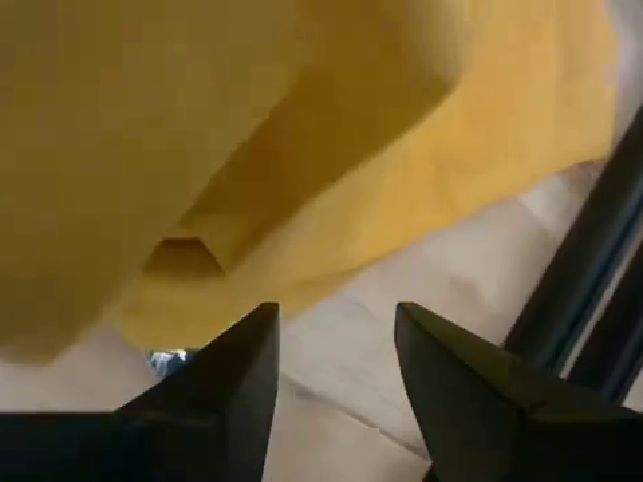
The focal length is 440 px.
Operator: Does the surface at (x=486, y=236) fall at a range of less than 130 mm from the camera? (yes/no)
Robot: no
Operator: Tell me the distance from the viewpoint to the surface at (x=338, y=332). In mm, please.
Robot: 179
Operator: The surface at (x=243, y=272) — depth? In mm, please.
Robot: 152
